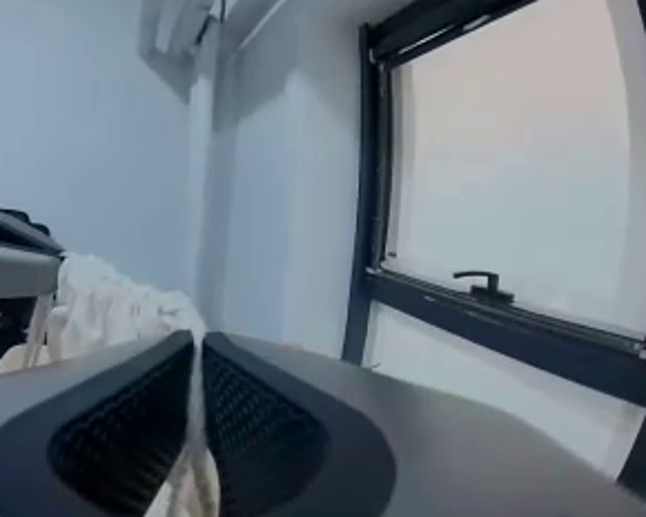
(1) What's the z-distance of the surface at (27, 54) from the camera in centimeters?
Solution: 117.6 cm
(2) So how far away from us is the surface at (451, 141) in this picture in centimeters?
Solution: 94.3 cm
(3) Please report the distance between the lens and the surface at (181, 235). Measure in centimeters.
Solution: 189.6 cm
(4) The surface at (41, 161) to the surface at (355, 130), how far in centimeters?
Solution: 168.2 cm
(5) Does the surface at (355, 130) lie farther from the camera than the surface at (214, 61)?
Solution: no
